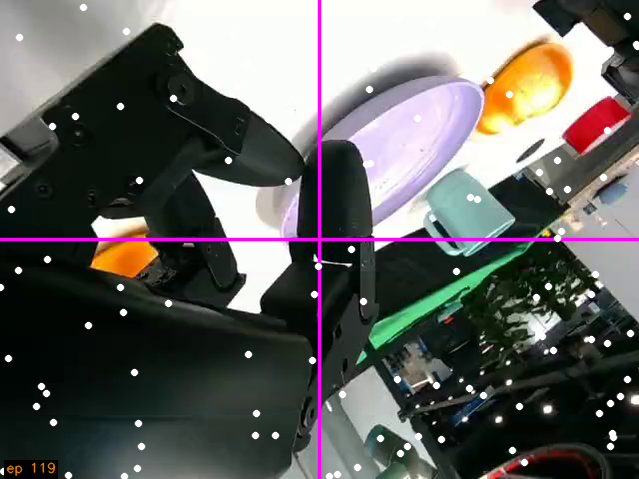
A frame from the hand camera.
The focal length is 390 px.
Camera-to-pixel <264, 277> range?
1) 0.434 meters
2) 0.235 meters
1)
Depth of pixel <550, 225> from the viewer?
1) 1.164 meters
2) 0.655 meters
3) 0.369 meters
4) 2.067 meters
1)
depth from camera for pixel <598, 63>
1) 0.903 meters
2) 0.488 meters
2)
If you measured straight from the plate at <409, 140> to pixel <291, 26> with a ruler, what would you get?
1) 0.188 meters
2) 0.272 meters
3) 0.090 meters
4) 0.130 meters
1)
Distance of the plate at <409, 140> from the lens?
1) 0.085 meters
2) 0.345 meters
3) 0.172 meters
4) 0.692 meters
2)
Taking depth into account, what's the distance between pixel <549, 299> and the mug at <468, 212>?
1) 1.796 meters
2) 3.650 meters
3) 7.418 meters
2)
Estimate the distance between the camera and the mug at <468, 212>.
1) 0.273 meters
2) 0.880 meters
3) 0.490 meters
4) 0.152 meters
3)
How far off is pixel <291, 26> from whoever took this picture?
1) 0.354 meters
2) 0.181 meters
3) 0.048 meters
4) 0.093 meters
2)
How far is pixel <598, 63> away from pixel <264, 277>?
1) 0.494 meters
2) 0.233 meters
1)
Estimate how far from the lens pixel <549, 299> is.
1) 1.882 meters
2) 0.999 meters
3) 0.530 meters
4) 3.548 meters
4)
